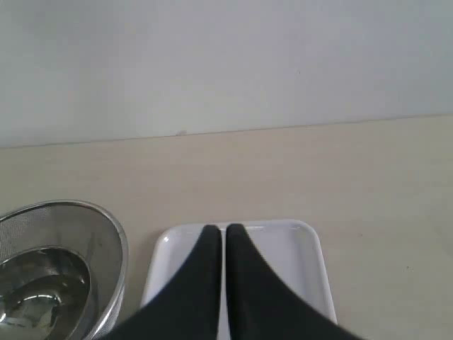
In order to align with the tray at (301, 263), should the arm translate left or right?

For the tray at (301, 263), it's right.

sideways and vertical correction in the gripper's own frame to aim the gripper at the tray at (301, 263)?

Shift 91 millimeters right and 187 millimeters down.

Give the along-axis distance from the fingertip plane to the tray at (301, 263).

Still 233 millimeters.

